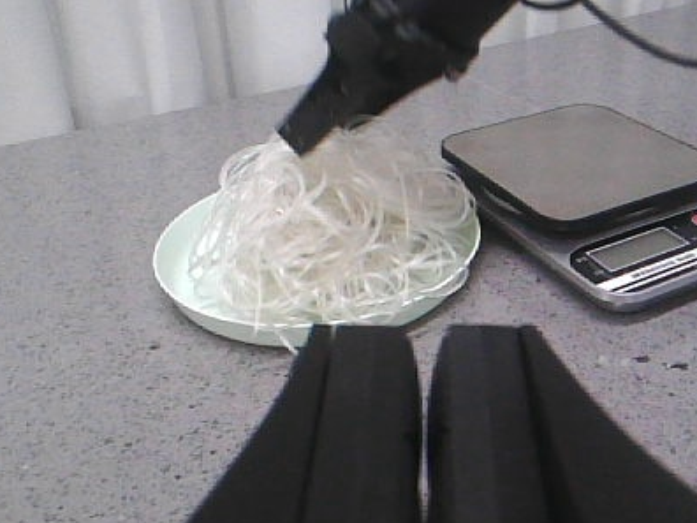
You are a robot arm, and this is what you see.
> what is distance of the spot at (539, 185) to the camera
Roughly 496 millimetres
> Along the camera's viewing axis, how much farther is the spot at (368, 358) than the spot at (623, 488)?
Roughly 28 millimetres
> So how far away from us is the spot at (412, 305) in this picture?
Roughly 433 millimetres
